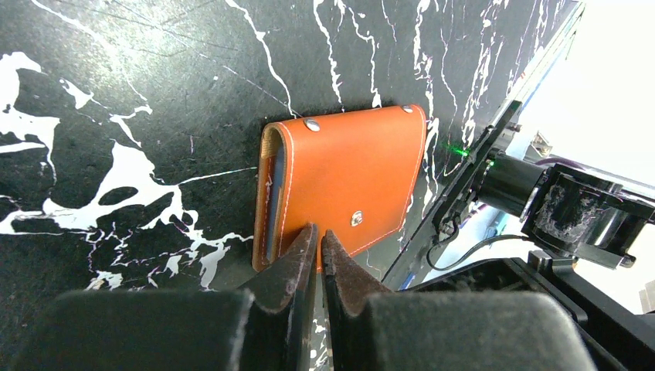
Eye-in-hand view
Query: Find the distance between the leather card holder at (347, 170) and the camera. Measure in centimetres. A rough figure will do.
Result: 15 cm.
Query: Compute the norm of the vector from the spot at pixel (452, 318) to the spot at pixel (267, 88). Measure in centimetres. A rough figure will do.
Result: 10 cm.
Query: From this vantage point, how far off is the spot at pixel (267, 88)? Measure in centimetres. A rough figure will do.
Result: 12 cm.
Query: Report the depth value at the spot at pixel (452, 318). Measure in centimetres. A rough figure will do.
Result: 3 cm.
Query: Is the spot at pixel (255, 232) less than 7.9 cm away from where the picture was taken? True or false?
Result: False.
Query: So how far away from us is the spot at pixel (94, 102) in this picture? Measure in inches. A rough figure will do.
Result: 3 in.
